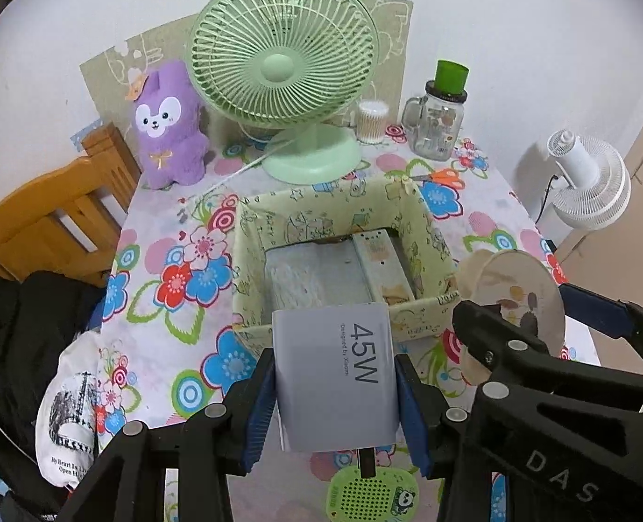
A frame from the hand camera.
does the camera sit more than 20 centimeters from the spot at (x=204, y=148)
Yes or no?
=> Yes.
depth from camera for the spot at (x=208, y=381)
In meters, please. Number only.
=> 0.282
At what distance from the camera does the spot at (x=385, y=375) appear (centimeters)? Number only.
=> 9.7
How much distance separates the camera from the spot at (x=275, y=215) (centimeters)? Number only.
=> 31.3
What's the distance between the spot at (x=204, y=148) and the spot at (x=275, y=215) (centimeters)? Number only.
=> 24.9
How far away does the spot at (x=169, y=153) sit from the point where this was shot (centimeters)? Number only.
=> 40.7
